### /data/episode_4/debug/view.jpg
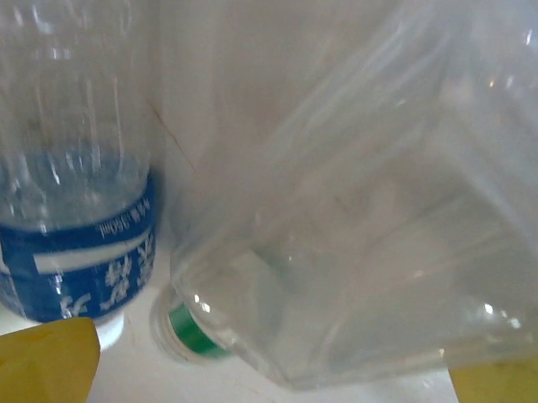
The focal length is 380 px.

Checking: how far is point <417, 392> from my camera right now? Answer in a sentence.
Judging by eye, point <417, 392> is 15.2 centimeters from the camera.

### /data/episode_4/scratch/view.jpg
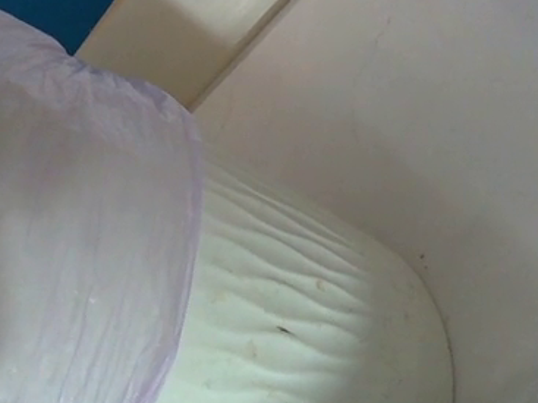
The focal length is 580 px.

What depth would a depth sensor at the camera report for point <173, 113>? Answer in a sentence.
From the viewpoint of this photo, point <173, 113> is 22.3 centimeters away.

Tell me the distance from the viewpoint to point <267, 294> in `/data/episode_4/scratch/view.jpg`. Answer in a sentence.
Point <267, 294> in `/data/episode_4/scratch/view.jpg` appears at a camera distance of 22.7 centimeters.

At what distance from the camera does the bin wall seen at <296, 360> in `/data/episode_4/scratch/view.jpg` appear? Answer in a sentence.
Judging by eye, the bin wall seen at <296, 360> in `/data/episode_4/scratch/view.jpg` is 23.1 centimeters from the camera.

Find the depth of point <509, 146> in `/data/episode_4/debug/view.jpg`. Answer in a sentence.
Looking through the camera, point <509, 146> in `/data/episode_4/debug/view.jpg` is about 9.7 centimeters away.

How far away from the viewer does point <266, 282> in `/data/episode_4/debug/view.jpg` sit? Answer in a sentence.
The scene depth at point <266, 282> in `/data/episode_4/debug/view.jpg` is 15.9 centimeters.

